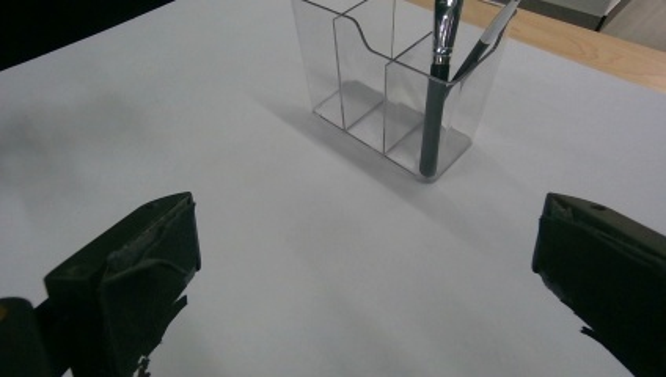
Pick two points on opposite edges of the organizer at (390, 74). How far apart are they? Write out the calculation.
Actual size ≈ 13.4 cm
Edges: (300, 47), (479, 115)
Apparent size = √((479 − 300)² + (115 − 47)²) = 191 px
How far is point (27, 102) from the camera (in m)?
0.35
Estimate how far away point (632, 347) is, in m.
0.06
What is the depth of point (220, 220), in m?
0.24
